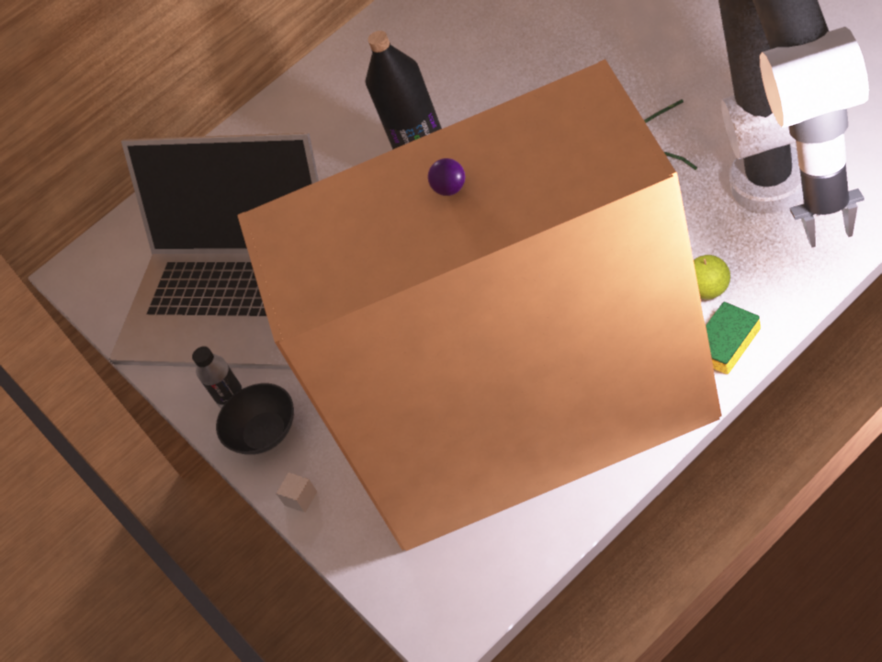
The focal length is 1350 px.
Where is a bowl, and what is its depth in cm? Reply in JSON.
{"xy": [255, 418], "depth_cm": 207.5}
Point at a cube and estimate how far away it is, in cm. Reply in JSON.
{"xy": [297, 492], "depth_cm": 193.3}
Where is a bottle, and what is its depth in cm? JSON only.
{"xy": [215, 375], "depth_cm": 204.0}
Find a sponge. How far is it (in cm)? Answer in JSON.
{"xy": [730, 335], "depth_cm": 190.3}
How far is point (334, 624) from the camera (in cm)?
263.6
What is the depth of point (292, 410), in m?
2.018
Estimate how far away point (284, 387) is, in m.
2.103
